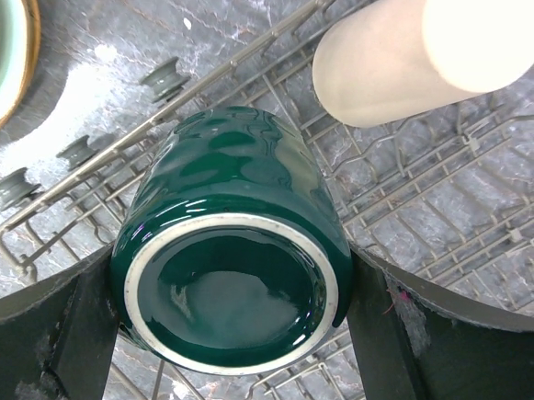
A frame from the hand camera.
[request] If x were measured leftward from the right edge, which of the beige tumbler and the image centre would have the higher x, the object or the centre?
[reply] the centre
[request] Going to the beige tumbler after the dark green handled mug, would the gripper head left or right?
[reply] right
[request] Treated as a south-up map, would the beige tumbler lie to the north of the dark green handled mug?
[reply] no
